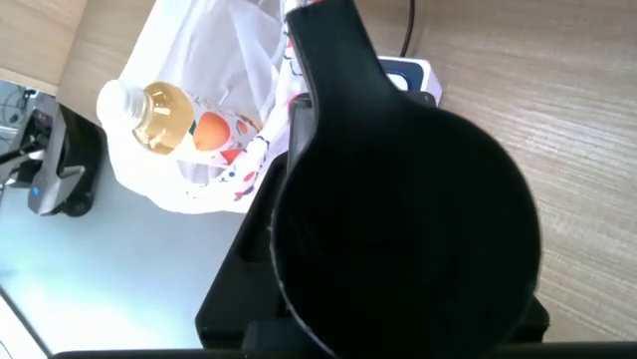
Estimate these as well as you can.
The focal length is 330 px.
How far would I have to move to get from the scanner at <416, 76> to the bag at <215, 60> in a straight line (cm)?
Answer:
The real-world distance between the scanner at <416, 76> and the bag at <215, 60> is approximately 28.9 centimetres.
the depth at the bottle at <159, 114> (cm)?
Answer:
The bottle at <159, 114> lies at roughly 27.5 centimetres from the camera.
What depth would a depth sensor at the camera report for the scanner at <416, 76> (cm)?
Answer:
As far as I can tell, the scanner at <416, 76> is 25.4 centimetres from the camera.
Give an estimate of the distance between the bottle at <159, 114> and the spot at <253, 27>. (Unit: cm)
Answer:
As the crow flies, the bottle at <159, 114> to the spot at <253, 27> is 20.1 centimetres.
What's the camera's distance to the bag at <215, 60> (cm)?
Answer:
The bag at <215, 60> appears at a camera distance of 43.3 centimetres.
How far does the spot at <574, 72> sit from the spot at <548, 157> (cm)?
Answer:
The distance separating the spot at <548, 157> and the spot at <574, 72> is roughly 7.2 centimetres.
Give the depth of the spot at <450, 101> relative to the camera. (Unit: cm)
Answer:
Relative to the camera, the spot at <450, 101> sits at a depth of 30.4 centimetres.
Less than 60 centimetres from the camera: is that where the spot at <548, 157> is?
Answer:
Yes
